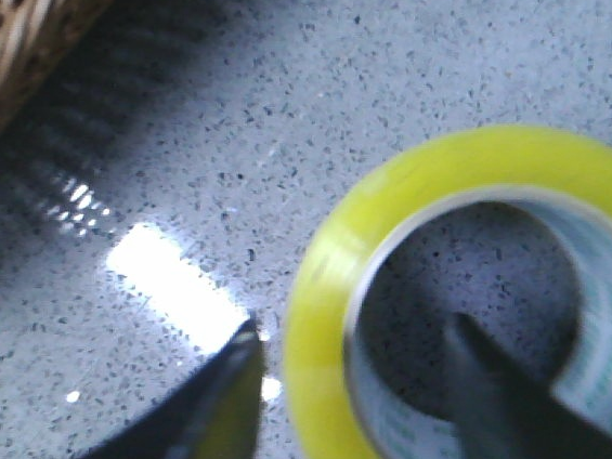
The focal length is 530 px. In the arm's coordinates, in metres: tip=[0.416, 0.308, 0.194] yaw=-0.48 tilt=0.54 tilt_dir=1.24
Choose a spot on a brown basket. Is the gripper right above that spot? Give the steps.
Brown basket: at (49, 0)
Spot straight below the gripper: (357, 347)
Gap right in the picture ≈ -0.073 m
Gap up in the picture ≈ 0.088 m
Picture right, in the arm's axes = (cos(yaw), sin(yaw)) = (cos(-0.48), sin(-0.48)) = (0.887, -0.462)
Picture up, in the arm's axes = (-sin(yaw), cos(yaw)) = (0.462, 0.887)
Move = gap right × picture right + gap up × picture up = -0.073 × (0.887, -0.462) + 0.088 × (0.462, 0.887) = (-0.024, 0.112) m
Goal = tip + move = (0.416, 0.308) + (-0.024, 0.112) = (0.392, 0.420) m
Length of the move = √((-0.024)² + 0.112²) = 0.115 m
Lined up (within 0.02 m)? 0.115 ≥ 0.02, so no
